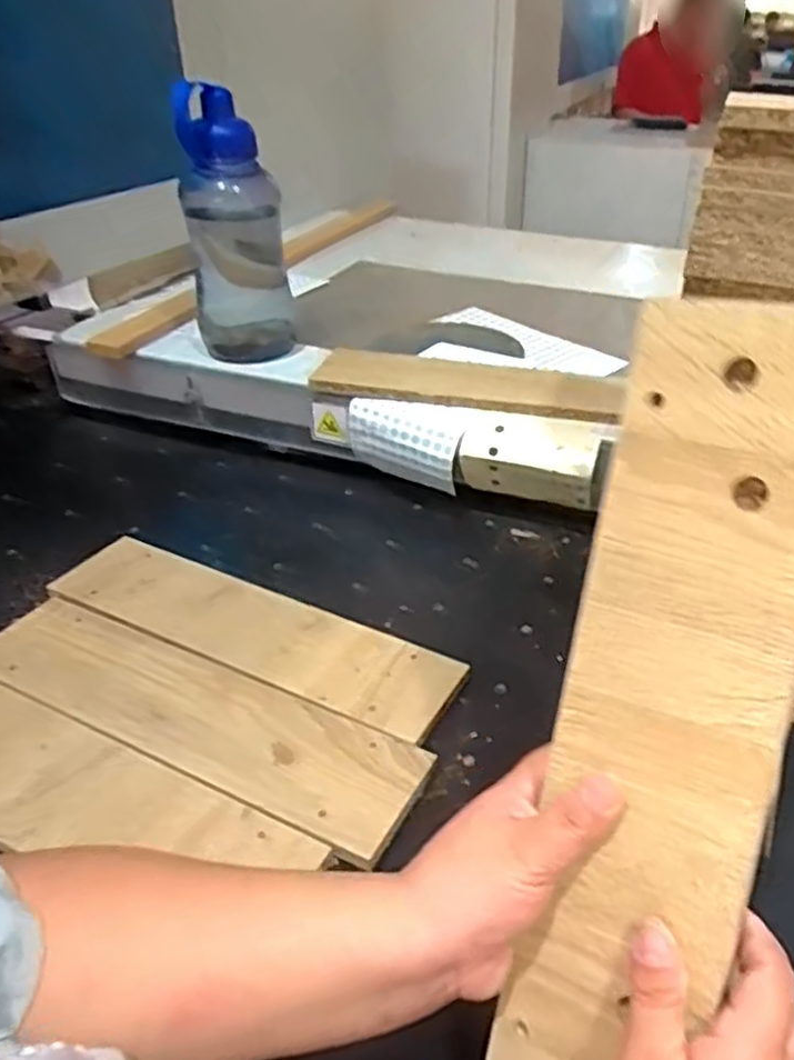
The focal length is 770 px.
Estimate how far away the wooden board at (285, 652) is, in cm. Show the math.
Edges: (87, 558), (446, 707)
Real span: about 32.6 cm
Span in the image = sqrt((446 - 87)^2 + (707 - 558)^2) = 389 px
Depth = focal length * real span / span in the image = 770 * 32.6 / 389 = 64.5 cm
